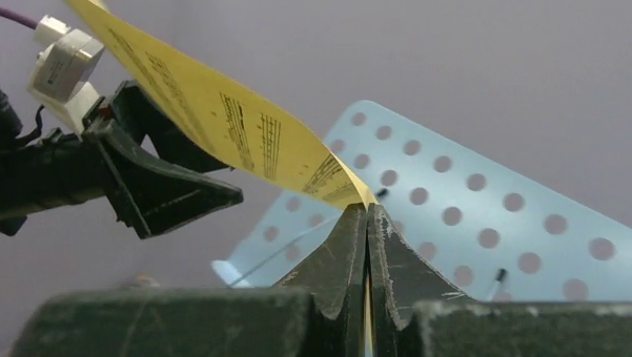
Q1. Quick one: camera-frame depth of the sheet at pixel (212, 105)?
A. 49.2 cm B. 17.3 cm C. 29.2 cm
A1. B. 17.3 cm

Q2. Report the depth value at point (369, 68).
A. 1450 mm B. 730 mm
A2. B. 730 mm

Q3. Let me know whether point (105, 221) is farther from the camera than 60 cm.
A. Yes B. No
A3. A. Yes

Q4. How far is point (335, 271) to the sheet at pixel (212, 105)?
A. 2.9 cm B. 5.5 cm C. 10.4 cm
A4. C. 10.4 cm

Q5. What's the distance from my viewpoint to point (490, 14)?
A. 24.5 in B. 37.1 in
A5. A. 24.5 in

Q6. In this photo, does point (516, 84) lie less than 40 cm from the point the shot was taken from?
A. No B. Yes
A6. A. No

